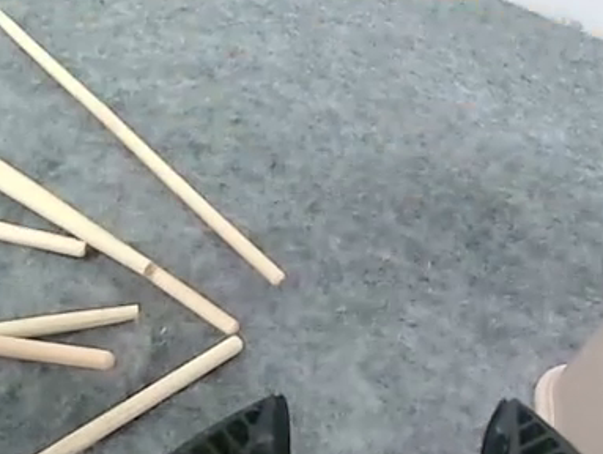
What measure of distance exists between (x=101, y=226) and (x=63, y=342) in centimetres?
5.1

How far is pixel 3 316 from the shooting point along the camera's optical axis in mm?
239

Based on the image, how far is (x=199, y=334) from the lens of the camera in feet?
0.800

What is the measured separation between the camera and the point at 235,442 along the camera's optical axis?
0.117 metres

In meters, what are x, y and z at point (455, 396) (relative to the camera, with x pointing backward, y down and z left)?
(-0.251, 0.060, -0.055)

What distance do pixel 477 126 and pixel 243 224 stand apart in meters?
0.134

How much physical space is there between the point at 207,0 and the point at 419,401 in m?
0.233

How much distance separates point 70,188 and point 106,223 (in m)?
0.022

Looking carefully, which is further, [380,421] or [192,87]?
[192,87]

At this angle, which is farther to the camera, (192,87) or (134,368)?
(192,87)

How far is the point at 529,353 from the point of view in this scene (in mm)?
270

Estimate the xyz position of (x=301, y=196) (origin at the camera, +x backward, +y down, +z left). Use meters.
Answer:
(-0.298, -0.013, 0.000)

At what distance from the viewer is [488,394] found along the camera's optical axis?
25.3cm

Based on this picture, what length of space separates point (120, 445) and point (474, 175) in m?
0.195

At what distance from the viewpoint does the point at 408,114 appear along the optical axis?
13.47 inches

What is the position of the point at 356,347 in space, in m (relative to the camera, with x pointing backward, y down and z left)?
(-0.256, 0.044, -0.020)

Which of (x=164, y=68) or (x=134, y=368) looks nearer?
(x=134, y=368)

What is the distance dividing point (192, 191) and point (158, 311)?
59 millimetres

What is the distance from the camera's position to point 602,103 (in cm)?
37.7

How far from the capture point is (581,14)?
0.451 meters

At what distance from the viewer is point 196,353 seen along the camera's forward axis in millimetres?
239
